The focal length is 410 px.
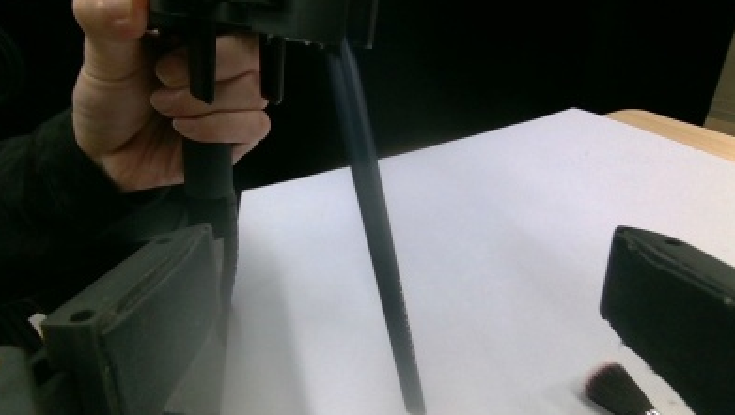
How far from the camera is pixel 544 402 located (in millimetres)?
221

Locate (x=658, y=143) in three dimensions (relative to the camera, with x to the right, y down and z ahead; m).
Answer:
(0.329, -0.072, 0.453)

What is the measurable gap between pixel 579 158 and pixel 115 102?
1.465ft

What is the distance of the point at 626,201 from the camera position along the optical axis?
0.368 meters

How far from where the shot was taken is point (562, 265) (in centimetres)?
31.3

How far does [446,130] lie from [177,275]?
878 millimetres

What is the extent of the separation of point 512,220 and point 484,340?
146mm

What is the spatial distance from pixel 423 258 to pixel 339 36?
0.269 m

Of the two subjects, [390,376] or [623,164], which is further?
[623,164]

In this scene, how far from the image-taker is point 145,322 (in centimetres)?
6.5

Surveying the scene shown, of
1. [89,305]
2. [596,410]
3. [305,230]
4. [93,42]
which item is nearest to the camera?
[89,305]

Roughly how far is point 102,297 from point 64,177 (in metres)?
0.210

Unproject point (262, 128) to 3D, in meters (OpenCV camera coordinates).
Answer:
(-0.051, -0.039, 0.200)

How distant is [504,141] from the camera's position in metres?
0.531

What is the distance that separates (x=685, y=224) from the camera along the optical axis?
32.9 centimetres

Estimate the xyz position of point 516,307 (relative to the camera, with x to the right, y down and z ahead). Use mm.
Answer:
(105, 70, 285)

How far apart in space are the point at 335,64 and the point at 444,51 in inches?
31.26

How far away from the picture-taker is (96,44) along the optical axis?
0.520 feet

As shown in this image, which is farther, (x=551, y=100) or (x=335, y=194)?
(x=551, y=100)

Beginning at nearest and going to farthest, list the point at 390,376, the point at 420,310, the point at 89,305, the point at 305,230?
the point at 89,305, the point at 390,376, the point at 420,310, the point at 305,230

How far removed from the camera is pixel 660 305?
73 mm

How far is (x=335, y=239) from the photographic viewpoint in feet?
1.313

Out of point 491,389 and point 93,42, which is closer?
point 93,42
